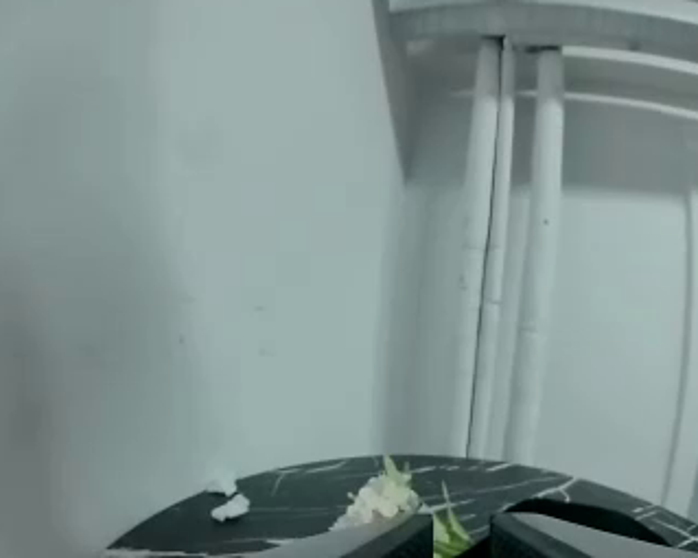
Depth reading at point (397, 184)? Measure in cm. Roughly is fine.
117 cm

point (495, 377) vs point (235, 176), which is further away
point (495, 377)

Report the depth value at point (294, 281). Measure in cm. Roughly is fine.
70 cm

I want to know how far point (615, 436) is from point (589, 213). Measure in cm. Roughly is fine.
76 cm

